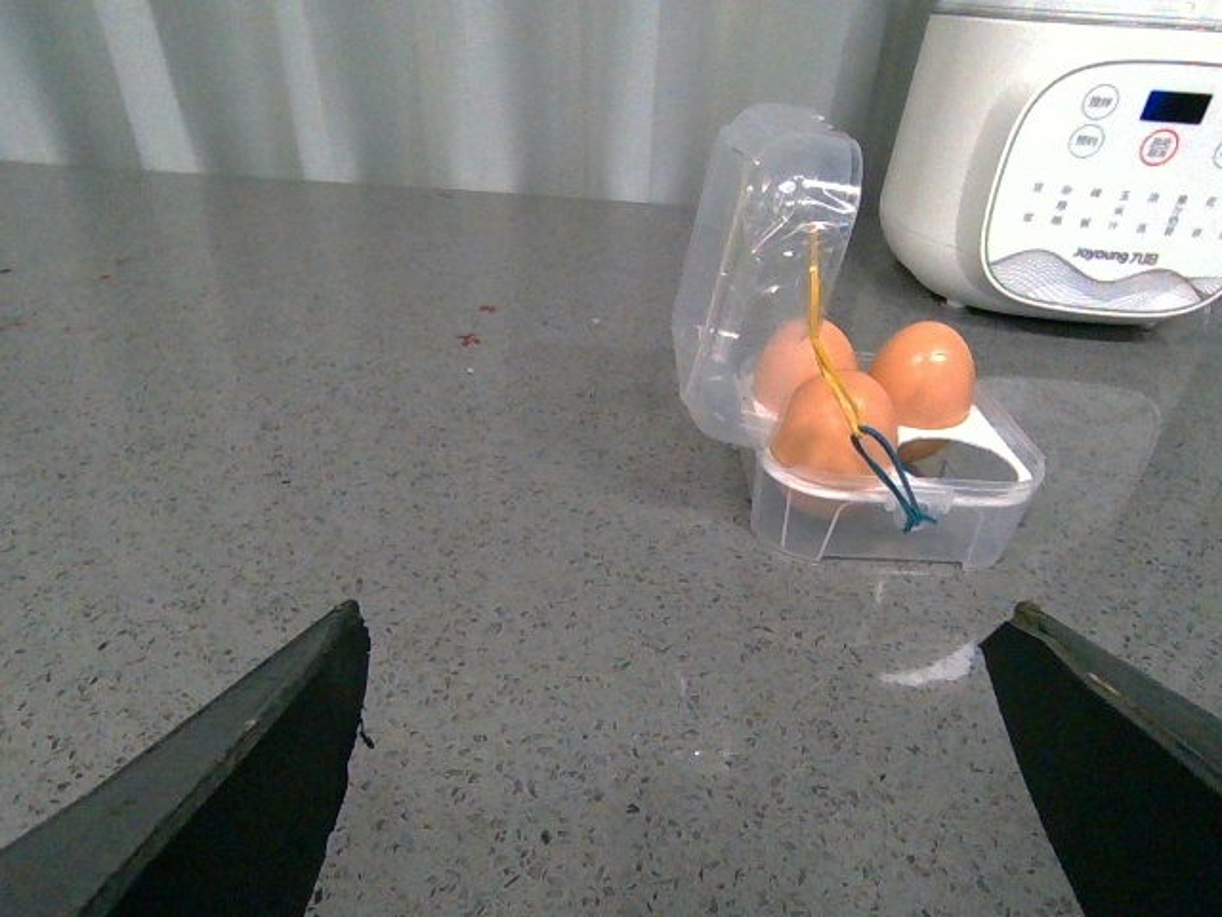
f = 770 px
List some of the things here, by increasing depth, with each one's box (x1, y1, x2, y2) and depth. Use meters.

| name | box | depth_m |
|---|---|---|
| clear plastic egg carton | [672, 105, 1044, 567] | 0.206 |
| brown egg | [771, 371, 897, 476] | 0.254 |
| brown egg | [752, 319, 857, 415] | 0.271 |
| brown egg | [871, 321, 976, 430] | 0.289 |

